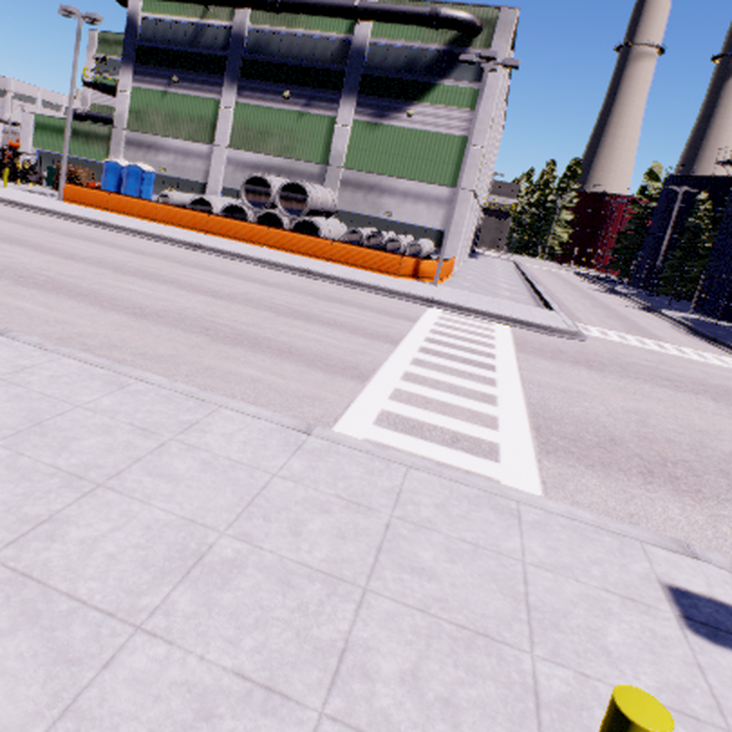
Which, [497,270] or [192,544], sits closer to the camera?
[192,544]

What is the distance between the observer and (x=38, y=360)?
7.48 metres

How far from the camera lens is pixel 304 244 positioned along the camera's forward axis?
89.3ft

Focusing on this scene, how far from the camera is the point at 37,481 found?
193 inches

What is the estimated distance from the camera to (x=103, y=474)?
5299 mm

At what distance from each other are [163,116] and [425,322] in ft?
93.4

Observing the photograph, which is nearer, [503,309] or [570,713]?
[570,713]

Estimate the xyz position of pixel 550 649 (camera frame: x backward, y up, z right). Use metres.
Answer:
(-4.72, -2.05, 1.31)

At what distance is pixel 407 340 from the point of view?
50.3 feet

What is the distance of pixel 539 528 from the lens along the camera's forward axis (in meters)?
6.52

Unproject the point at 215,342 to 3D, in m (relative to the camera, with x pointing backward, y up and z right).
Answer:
(-11.20, 0.49, -3.00)

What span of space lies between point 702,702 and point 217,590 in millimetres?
3477

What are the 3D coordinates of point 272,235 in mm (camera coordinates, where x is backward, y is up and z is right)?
(-27405, 6420, -4639)

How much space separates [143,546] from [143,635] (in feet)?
2.95

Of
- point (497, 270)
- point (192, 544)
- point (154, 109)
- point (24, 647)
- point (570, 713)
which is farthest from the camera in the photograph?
point (497, 270)

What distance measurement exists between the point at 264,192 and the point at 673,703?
32.5m

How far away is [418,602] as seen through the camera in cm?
481

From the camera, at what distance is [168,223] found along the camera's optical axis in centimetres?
2840

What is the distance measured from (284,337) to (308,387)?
127 inches

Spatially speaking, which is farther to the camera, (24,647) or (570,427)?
(570,427)

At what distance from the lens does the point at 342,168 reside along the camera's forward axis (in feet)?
115

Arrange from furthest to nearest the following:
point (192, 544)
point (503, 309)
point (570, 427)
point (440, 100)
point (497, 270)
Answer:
point (497, 270)
point (440, 100)
point (503, 309)
point (570, 427)
point (192, 544)

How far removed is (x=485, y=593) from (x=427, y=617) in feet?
2.33
